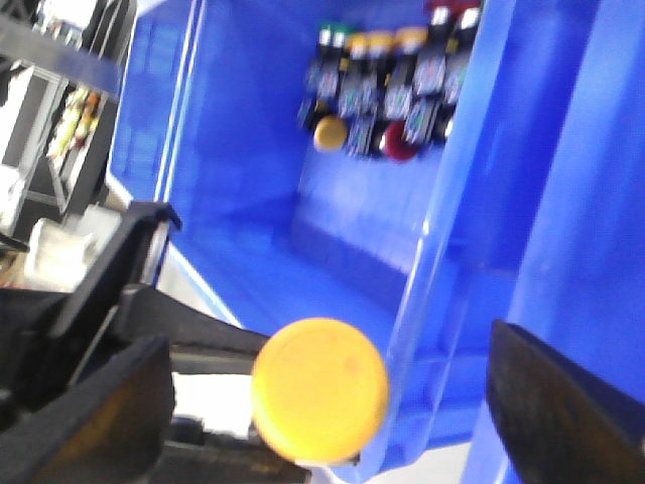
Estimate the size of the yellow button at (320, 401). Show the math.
True span ≈ 3.9 cm
Endpoints: (320, 318), (320, 463)
Span in pixels = 463 − 318 = 145 px
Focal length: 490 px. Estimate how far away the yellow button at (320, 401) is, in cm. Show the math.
Depth = focal length × true span / span in pixels = 490 × 3.9 / 145 = 13.2 cm
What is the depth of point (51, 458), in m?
0.069
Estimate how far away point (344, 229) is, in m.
0.535
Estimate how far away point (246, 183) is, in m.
0.592
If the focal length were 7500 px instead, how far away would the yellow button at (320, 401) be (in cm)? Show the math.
Depth = focal length × true span / span in pixels = 7500 × 3.9 / 145 = 201.7 cm
